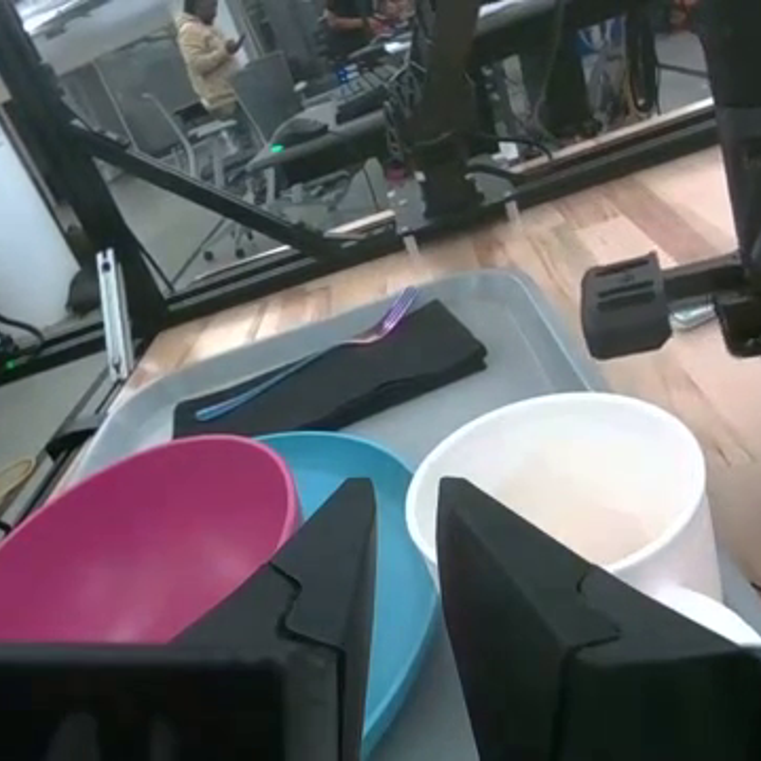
Distance from the claw tips to the cup is estimated at 5.9 inches.
The black napkin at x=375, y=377 appears at a camera distance of 19.0 inches.
